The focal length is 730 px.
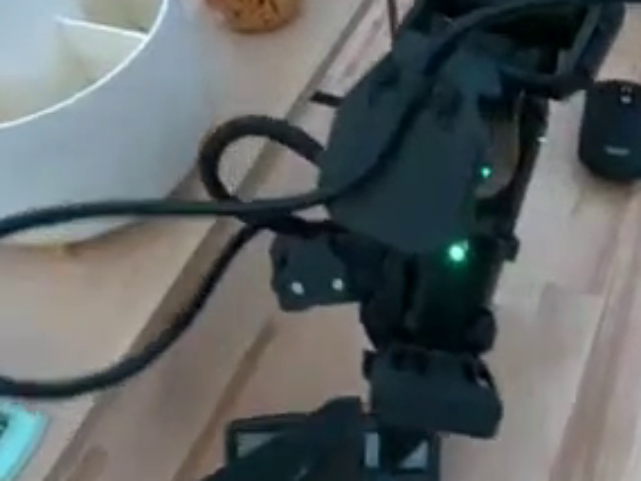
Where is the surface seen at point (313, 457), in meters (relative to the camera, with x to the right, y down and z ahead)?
(-0.001, 0.025, 0.083)

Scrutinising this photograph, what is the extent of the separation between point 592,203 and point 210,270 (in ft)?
1.050

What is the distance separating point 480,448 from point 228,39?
290mm

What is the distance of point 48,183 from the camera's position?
32.0 cm

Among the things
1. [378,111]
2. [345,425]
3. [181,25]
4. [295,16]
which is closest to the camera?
[345,425]

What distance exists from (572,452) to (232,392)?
226mm

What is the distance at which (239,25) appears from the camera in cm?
44.8

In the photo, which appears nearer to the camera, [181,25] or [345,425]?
[345,425]

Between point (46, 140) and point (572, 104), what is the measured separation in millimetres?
461

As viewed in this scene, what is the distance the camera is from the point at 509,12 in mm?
274

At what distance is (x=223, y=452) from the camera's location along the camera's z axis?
47.0 cm

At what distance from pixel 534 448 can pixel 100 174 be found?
29.6 cm

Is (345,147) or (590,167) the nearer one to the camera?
(345,147)

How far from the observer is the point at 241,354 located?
0.514 m

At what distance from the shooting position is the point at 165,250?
0.370 metres

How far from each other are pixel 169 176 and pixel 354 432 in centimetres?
28.8

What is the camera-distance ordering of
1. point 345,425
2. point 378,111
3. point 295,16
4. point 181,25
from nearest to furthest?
1. point 345,425
2. point 378,111
3. point 181,25
4. point 295,16

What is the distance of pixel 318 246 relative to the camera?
35.9 centimetres

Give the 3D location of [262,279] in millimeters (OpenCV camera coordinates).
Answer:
(-40, 29, 549)

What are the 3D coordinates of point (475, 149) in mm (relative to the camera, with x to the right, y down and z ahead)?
(57, -34, 267)

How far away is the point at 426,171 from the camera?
26.8 centimetres

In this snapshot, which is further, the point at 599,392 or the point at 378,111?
the point at 599,392

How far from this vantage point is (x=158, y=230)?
14.88 inches
